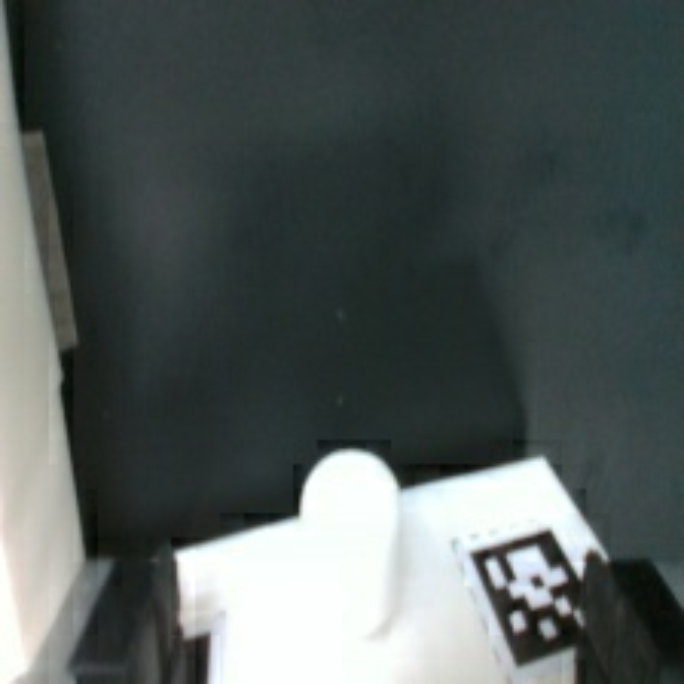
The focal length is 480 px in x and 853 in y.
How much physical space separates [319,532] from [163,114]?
0.178ft

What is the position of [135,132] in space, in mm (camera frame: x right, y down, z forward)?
(-41, -22, 94)

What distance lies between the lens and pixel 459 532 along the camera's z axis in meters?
0.113

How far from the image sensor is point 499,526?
11.4cm

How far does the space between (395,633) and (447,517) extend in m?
0.024

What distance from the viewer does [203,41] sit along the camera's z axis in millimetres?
93

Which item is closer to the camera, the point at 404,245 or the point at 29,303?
the point at 29,303

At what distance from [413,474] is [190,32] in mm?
77

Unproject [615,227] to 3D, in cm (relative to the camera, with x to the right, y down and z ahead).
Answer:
(6.7, -1.5, 12.1)

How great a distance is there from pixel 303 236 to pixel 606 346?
83 mm

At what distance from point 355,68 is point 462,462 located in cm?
6.3

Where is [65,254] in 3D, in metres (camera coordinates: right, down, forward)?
(-0.055, -0.009, 0.095)

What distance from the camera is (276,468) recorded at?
11.5cm

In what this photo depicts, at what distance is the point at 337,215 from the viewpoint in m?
0.105

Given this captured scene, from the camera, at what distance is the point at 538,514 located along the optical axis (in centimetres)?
11.5

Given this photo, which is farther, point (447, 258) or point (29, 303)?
point (447, 258)

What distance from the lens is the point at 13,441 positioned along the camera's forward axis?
0.085m

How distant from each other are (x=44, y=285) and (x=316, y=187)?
0.179ft

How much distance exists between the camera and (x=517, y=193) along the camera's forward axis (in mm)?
113

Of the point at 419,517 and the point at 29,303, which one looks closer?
the point at 29,303

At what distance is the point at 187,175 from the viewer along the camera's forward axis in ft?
0.319
